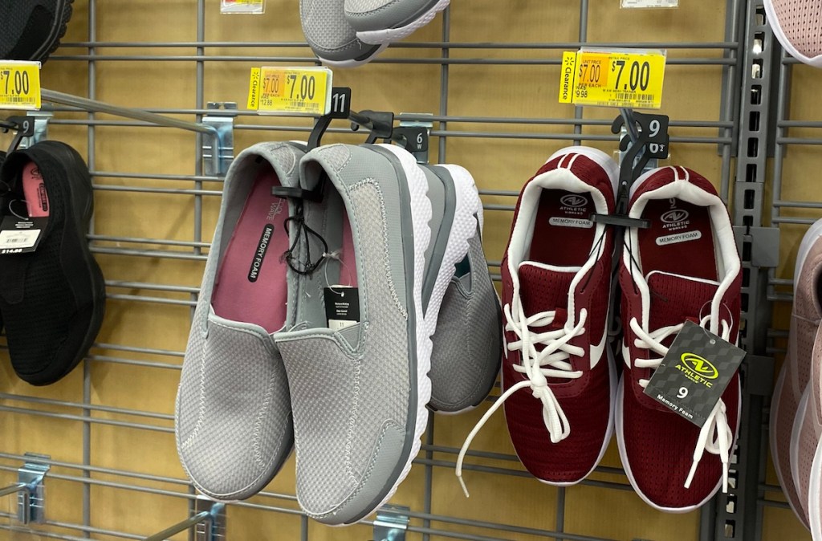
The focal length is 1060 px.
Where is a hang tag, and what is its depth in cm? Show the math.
Location: (694, 373)
Edges: (671, 409), (718, 336)
Size in the image = √((718 − 671)² + (409 − 336)²) = 87 px
Real size ≈ 6.3 cm
Depth = focal length × real size ÷ size in the image = 1060 × 6.3 ÷ 87 = 76.8 cm
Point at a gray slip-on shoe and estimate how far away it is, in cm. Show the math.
Location: (369, 351)
Edges: (349, 522), (372, 148)
Size in the image = √((372 − 349)² + (522 − 148)²) = 375 px
Real size ≈ 27.0 cm
Depth = focal length × real size ÷ size in the image = 1060 × 27.0 ÷ 375 = 76.3 cm
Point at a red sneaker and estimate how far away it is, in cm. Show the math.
Location: (653, 323)
Edges: (673, 510), (680, 167)
Size in the image = √((680 − 673)² + (510 − 167)²) = 343 px
Real size ≈ 25.9 cm
Depth = focal length × real size ÷ size in the image = 1060 × 25.9 ÷ 343 = 80.0 cm
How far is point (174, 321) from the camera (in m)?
1.073
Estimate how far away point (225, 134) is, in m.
1.027
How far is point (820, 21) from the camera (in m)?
0.691
